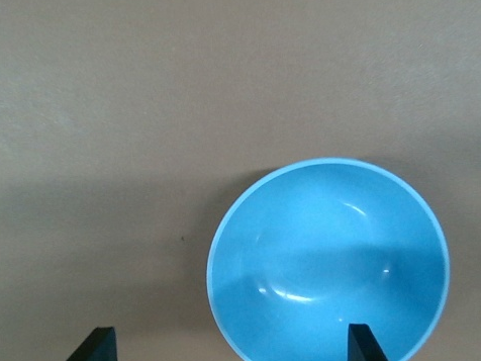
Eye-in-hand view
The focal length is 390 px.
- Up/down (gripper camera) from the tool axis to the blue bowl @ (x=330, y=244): Up
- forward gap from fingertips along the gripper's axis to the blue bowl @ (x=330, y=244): 102 mm
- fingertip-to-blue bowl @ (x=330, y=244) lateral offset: Right 59 mm
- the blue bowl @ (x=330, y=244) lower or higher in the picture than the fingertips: Higher
